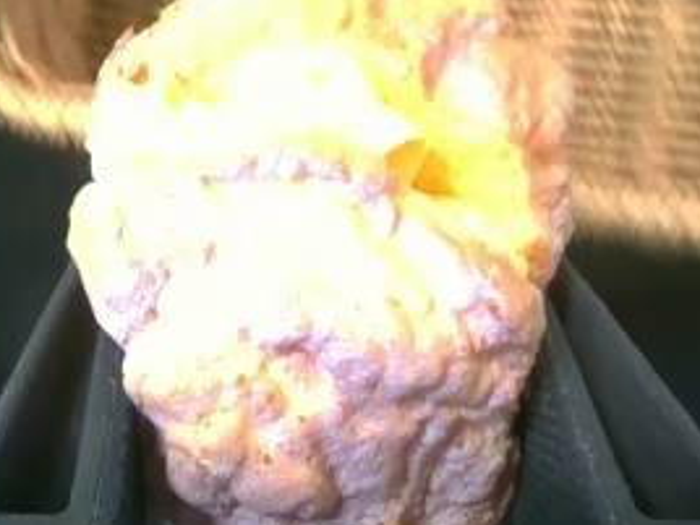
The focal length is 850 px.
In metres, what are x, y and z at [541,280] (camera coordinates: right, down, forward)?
(0.021, 0.002, 0.095)

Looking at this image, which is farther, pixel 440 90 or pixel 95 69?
pixel 95 69

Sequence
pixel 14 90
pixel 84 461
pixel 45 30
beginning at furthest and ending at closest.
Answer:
pixel 45 30
pixel 14 90
pixel 84 461

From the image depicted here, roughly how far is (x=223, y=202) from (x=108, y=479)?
29mm

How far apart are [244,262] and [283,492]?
23mm

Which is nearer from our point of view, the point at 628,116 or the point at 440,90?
the point at 440,90

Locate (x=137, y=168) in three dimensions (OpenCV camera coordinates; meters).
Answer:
(-0.022, -0.010, 0.087)

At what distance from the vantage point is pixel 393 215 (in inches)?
3.24

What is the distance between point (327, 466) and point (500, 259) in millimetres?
27

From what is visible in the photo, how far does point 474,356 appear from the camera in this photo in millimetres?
84

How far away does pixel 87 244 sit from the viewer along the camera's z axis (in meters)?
0.087

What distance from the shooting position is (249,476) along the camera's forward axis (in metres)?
0.083

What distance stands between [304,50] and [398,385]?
0.035 metres

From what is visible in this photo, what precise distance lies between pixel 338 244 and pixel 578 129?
17.5 centimetres

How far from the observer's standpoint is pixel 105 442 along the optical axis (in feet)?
0.260

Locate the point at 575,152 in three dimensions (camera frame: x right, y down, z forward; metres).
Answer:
(0.061, -0.030, 0.240)

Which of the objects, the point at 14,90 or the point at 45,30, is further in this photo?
the point at 45,30

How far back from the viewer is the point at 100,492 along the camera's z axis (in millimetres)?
74

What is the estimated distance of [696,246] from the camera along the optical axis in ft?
0.799

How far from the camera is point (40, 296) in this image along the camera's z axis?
0.256 meters

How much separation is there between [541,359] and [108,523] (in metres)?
0.049

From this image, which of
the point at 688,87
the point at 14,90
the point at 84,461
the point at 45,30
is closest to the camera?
the point at 84,461

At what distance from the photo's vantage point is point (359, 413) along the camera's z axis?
0.083 meters
